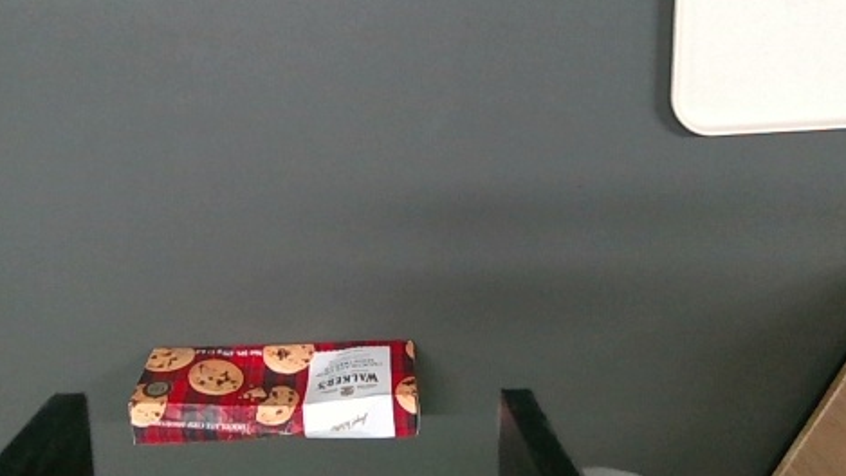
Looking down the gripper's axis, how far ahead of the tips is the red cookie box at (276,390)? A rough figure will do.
~40 centimeters
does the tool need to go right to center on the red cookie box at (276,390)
No
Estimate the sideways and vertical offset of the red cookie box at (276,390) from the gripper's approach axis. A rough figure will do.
4 centimeters to the left / 20 centimeters down
